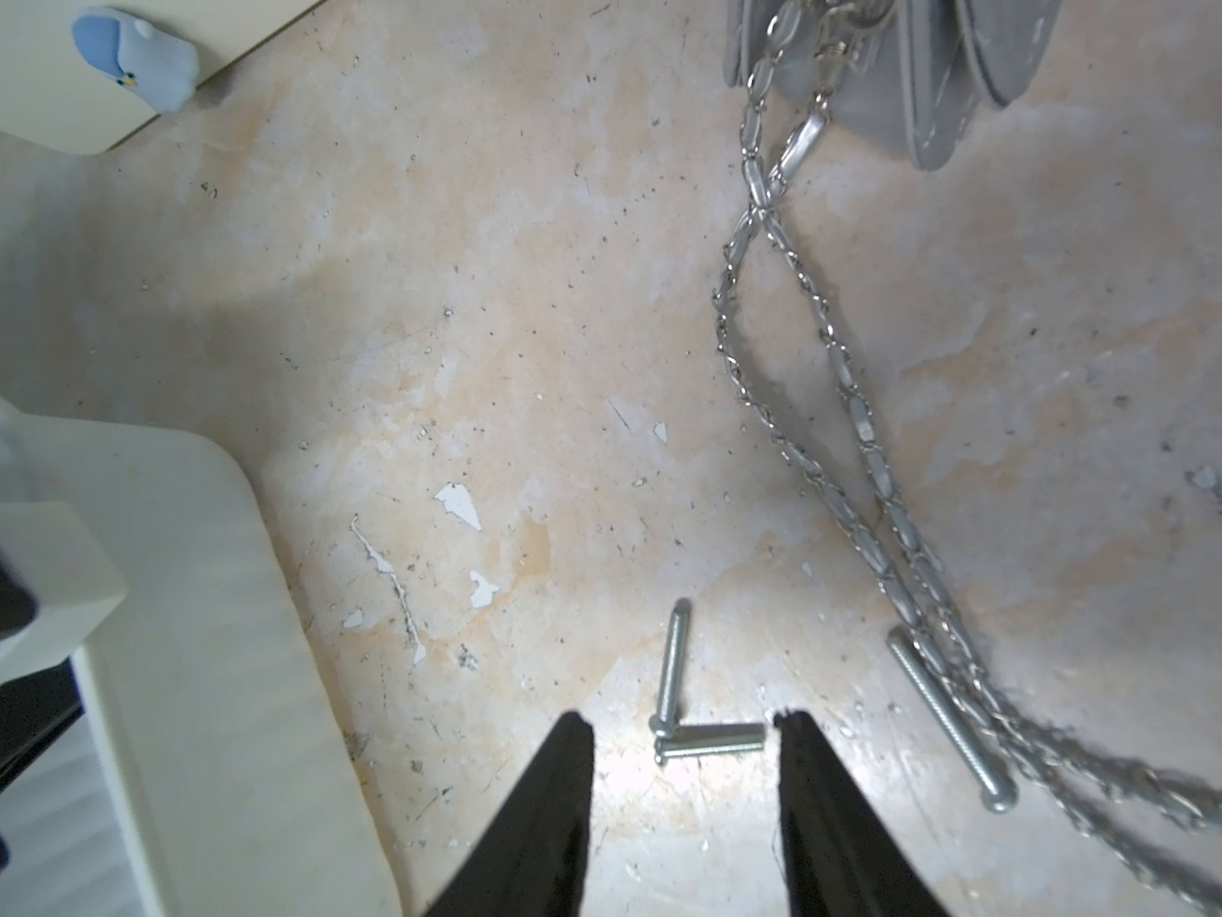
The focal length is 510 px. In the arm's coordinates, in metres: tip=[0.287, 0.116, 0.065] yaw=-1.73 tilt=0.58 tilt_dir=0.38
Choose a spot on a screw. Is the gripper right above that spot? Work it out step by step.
Screw: at (664, 720)
Going straight down, the gripper lands at: (718, 647)
Offset right in the image ≈ -0.015 m
Offset up in the image ≈ -0.021 m
Image right, in the arm's axes = (cos(yaw), sin(yaw)) = (cos(-1.73), sin(-1.73)) = (-0.159, -0.987)
Image up, in the arm's axes = (-sin(yaw), cos(yaw)) = (0.987, -0.159)
Move = offset right × image right + offset up × image up = -0.015 × (-0.159, -0.987) + (-0.021) × (0.987, -0.159) = (-0.018, 0.018) m
Target = tip + move = (0.287, 0.116) + (-0.018, 0.018) = (0.269, 0.134) m
Distance to move = √((-0.018)² + 0.018²) = 0.025 m
Lined up (within 0.02 m)? 0.025 ≥ 0.02, so no
